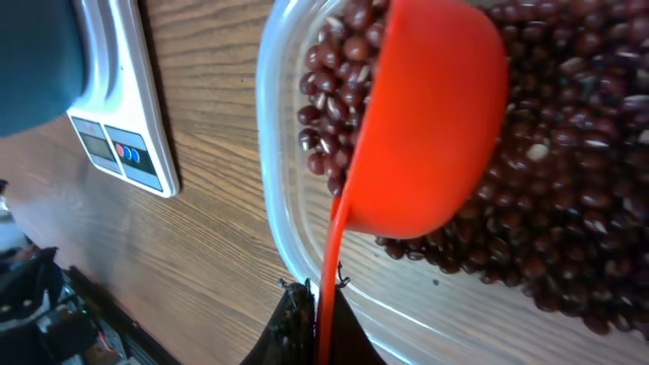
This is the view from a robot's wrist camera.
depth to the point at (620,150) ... 9.4 cm
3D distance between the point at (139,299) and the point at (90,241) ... 14.0 cm
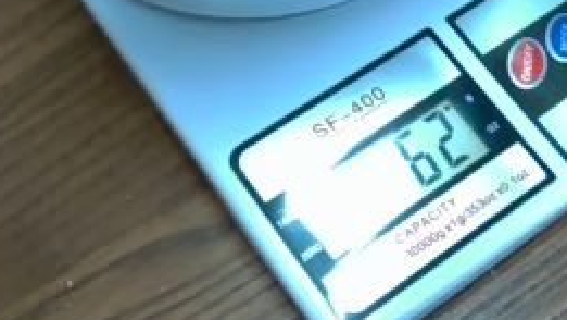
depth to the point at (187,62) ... 20.6 cm
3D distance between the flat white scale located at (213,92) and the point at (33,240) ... 6.7 cm
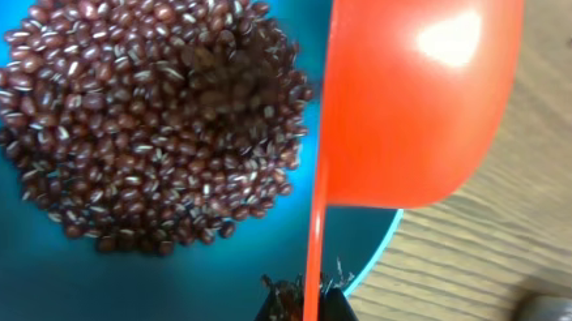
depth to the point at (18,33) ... 15.9 cm
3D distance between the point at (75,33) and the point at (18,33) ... 1.8 cm
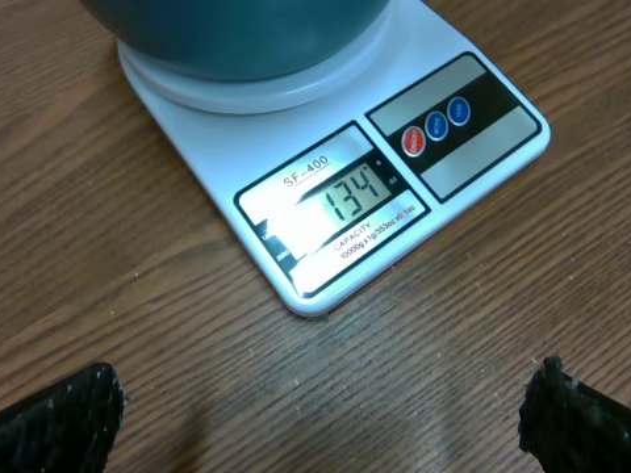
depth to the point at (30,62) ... 25.2 cm
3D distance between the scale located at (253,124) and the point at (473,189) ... 10.5 cm
